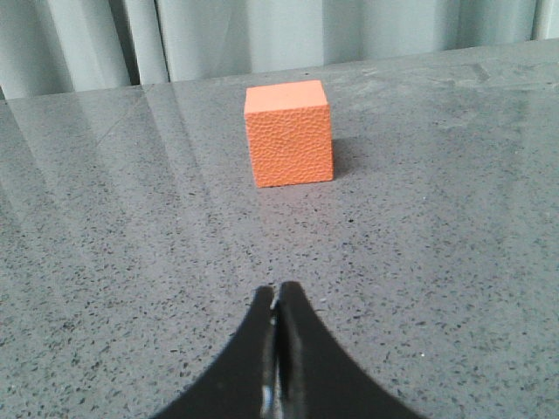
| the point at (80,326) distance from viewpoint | 8.6 in. |
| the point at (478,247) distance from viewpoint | 9.3 in. |
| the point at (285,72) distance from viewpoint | 24.6 in. |
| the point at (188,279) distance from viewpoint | 9.5 in. |
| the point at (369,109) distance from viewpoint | 17.6 in. |
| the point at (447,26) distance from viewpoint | 24.3 in. |
